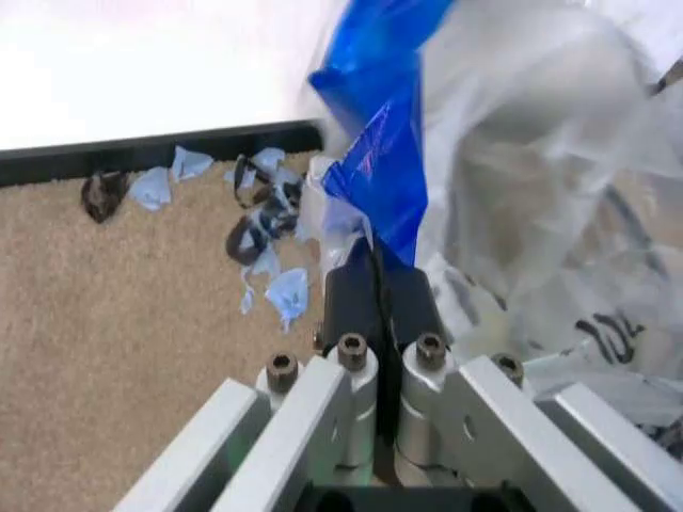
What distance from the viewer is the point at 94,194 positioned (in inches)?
19.86

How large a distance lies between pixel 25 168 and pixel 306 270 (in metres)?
0.41

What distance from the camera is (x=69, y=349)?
43.6 centimetres

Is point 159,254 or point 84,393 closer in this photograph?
point 84,393

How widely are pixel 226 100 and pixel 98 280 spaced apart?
253mm

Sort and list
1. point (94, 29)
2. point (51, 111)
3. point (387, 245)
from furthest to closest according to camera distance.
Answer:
point (51, 111)
point (94, 29)
point (387, 245)

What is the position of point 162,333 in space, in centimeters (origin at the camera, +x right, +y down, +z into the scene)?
(-23.1, 7.4, 45.6)

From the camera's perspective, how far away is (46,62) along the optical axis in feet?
1.28

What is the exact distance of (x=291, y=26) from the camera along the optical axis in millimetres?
421

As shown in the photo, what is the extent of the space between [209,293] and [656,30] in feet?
2.52

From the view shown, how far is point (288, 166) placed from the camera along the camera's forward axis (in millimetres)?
554

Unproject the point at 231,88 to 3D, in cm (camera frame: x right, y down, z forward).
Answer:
(-14.3, -17.2, 46.4)

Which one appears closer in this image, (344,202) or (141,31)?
(344,202)

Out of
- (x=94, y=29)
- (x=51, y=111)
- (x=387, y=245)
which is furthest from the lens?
(x=51, y=111)

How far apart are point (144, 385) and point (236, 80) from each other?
1.037 feet

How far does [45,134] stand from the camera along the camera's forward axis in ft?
1.50

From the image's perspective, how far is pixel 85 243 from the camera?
19.08 inches

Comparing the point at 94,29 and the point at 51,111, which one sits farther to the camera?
the point at 51,111

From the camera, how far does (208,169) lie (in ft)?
1.77

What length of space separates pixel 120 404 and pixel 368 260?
0.43 m

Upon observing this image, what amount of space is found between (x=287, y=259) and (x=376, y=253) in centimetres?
39.5

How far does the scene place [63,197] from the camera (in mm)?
502

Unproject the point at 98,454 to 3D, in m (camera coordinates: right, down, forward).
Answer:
(-0.278, 0.171, 0.402)
